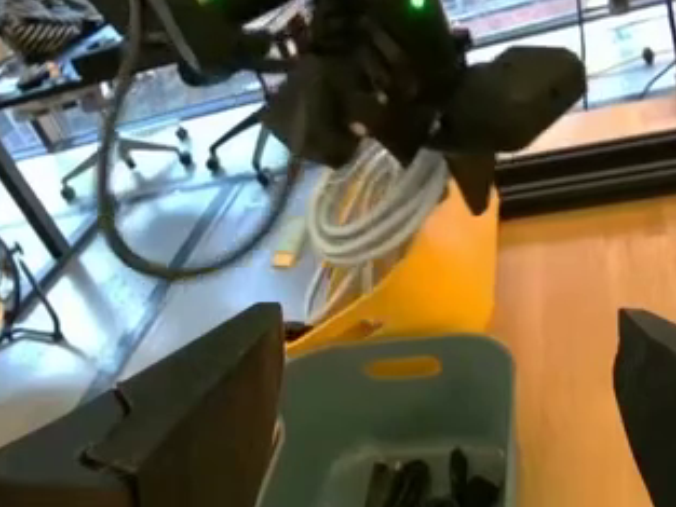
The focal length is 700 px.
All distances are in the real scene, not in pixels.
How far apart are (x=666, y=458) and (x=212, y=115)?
3.510 m

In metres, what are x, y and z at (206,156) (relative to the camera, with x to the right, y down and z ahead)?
(-0.597, -0.449, 3.221)

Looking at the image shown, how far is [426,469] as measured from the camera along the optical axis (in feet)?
1.344

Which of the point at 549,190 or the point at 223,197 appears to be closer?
the point at 549,190

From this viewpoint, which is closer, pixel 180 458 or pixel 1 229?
pixel 180 458

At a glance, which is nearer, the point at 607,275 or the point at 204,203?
the point at 607,275

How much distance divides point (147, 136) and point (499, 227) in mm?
3132

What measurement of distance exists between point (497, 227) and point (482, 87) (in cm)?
26.8

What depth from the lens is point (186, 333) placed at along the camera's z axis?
87.41 inches

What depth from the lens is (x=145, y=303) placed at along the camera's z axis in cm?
244.9

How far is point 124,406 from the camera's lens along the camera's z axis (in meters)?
0.073

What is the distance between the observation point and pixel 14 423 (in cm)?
212.3

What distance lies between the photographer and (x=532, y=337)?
0.477m

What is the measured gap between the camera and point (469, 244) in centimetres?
48.0

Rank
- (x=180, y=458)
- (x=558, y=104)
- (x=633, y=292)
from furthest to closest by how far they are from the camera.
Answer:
(x=633, y=292), (x=558, y=104), (x=180, y=458)

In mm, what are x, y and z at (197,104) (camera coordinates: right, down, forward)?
(-681, -732, 3428)

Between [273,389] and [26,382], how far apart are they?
2.422m

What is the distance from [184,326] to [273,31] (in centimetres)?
199.1

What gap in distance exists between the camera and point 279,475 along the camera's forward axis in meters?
0.399

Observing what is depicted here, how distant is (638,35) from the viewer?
264.3cm

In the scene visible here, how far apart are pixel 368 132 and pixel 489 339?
0.423 feet

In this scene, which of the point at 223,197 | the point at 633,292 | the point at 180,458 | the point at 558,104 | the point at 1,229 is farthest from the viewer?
the point at 1,229

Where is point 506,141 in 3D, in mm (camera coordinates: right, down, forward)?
(78, -52, 316)
